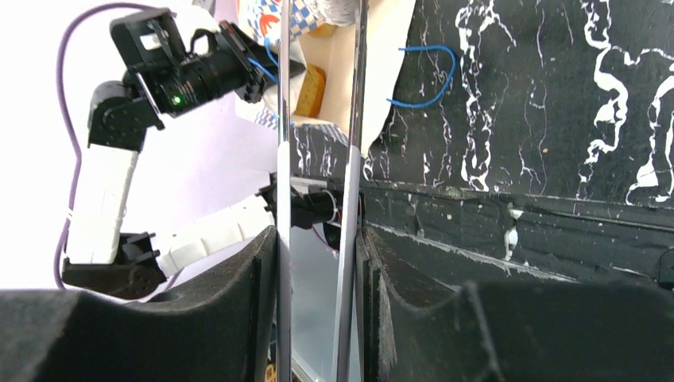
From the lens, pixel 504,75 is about 37.1 cm away.
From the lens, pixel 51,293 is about 3.4 cm away.
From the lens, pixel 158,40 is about 38.2 cm away.
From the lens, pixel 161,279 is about 53.5 cm away.
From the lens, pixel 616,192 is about 29.9 cm away.
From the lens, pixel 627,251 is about 29.9 cm away.
